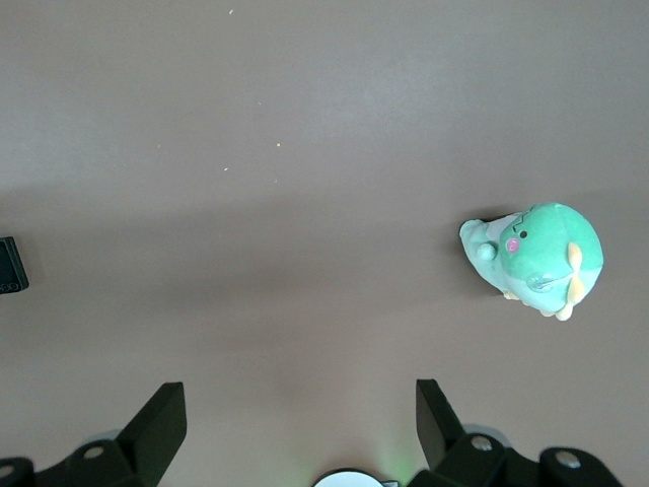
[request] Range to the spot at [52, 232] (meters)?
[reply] Roughly 0.579 meters from the viewpoint.
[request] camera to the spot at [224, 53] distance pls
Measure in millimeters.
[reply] Somewhere near 521 millimeters.
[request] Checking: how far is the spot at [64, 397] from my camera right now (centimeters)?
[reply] I'd say 65.0 centimeters.
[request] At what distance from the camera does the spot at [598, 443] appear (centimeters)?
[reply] Around 67.8 centimeters.
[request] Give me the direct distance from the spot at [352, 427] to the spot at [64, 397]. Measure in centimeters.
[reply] They're about 48.6 centimeters apart.
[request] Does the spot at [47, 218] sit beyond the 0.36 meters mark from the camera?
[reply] Yes.
